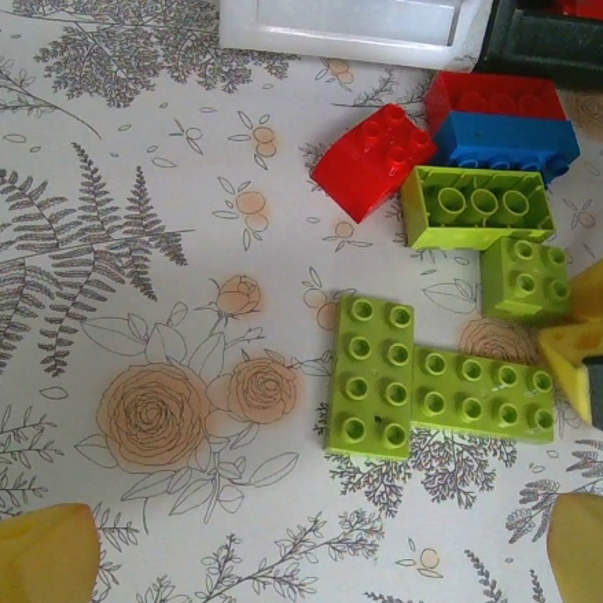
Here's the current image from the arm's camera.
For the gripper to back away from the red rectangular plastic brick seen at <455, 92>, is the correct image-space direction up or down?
down

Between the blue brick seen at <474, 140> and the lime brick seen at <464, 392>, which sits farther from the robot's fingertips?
blue brick

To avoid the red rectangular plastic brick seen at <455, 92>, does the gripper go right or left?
left

